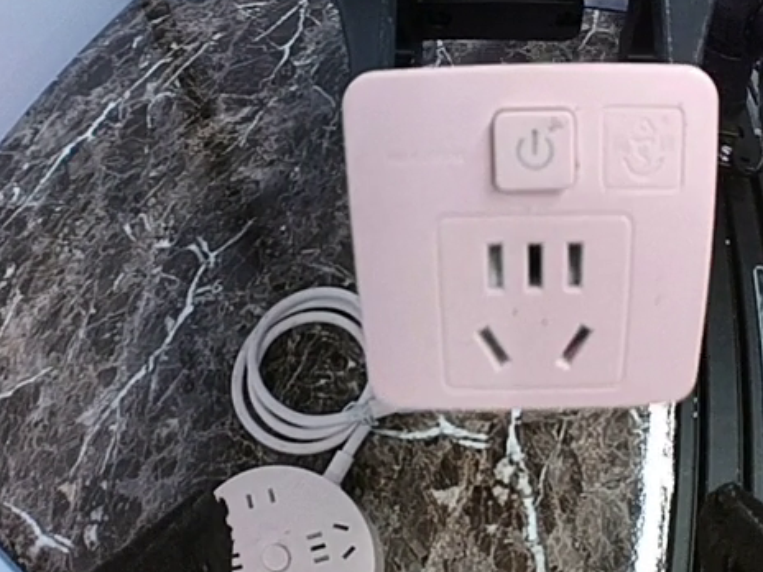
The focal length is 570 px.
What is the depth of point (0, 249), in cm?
39.8
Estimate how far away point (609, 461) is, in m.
0.29
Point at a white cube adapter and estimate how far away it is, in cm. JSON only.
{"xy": [533, 199], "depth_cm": 8.5}
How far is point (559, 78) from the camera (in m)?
0.08
